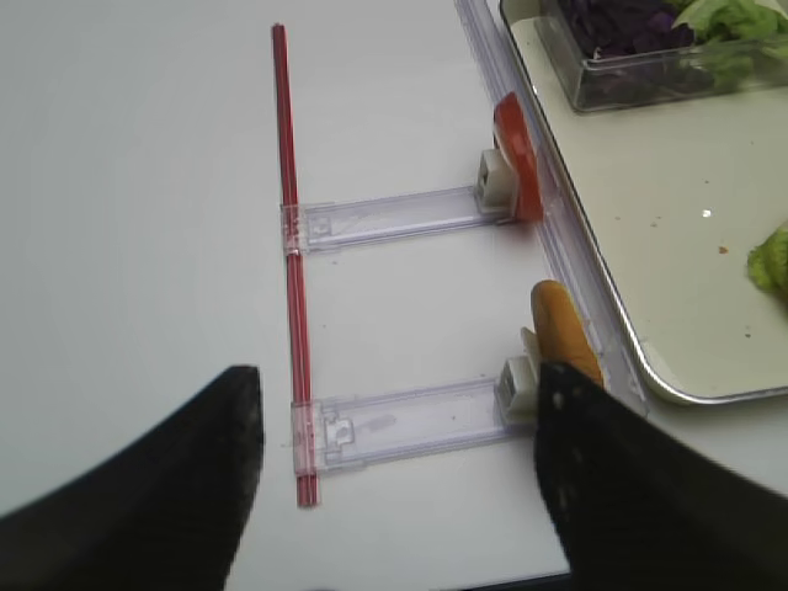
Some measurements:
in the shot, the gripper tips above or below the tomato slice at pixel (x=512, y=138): Below.
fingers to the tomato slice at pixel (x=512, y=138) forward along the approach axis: 26.1 centimetres.
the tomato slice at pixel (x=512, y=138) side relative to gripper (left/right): Right.
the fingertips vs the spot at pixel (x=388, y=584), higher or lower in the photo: Higher.
